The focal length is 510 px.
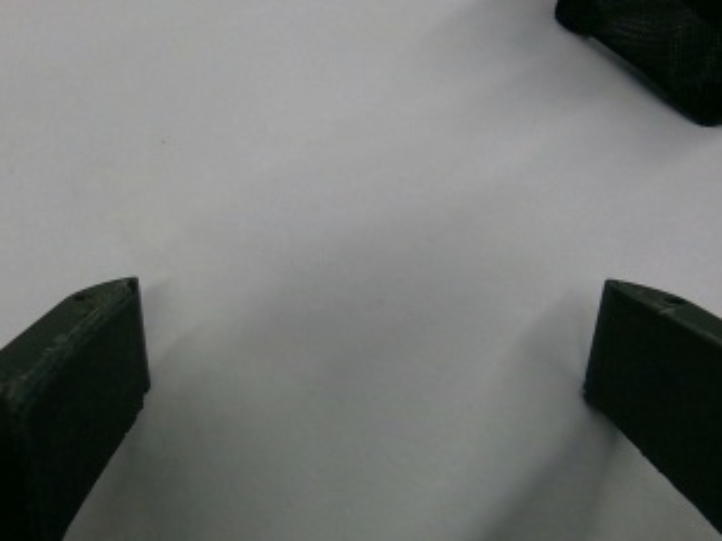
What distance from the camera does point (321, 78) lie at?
0.451ft

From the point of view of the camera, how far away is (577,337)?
0.351 feet

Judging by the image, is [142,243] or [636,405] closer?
[636,405]

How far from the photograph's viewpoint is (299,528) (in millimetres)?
87

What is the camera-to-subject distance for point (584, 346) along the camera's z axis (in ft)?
0.348

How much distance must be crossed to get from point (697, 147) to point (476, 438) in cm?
9.5

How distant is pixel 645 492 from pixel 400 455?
0.142 ft

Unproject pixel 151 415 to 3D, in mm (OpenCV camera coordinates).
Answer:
(-40, 28, 94)

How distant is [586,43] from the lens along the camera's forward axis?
149mm

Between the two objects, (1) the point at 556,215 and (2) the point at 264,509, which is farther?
(1) the point at 556,215

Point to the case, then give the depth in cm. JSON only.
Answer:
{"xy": [702, 45], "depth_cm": 12.4}

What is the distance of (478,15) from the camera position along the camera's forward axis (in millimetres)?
153

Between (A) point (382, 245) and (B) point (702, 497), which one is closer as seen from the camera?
(B) point (702, 497)

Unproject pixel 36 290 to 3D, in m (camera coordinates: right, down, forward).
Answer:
(-0.070, 0.004, 0.104)

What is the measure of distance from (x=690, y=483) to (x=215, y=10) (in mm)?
158

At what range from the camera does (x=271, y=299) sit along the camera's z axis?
10.7 cm

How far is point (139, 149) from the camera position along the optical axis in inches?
4.84

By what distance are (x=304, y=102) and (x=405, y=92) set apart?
27mm
